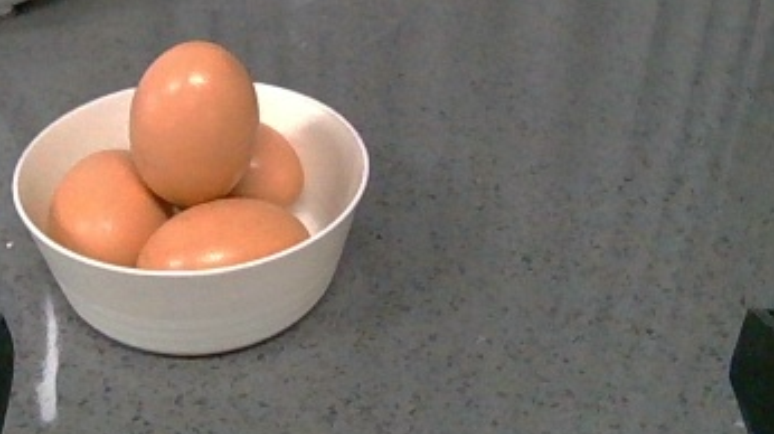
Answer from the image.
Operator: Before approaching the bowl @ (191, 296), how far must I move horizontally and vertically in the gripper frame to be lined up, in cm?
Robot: Left: 3.5 cm and down: 10.0 cm
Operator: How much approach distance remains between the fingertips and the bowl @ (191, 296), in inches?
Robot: Approximately 4.9 in
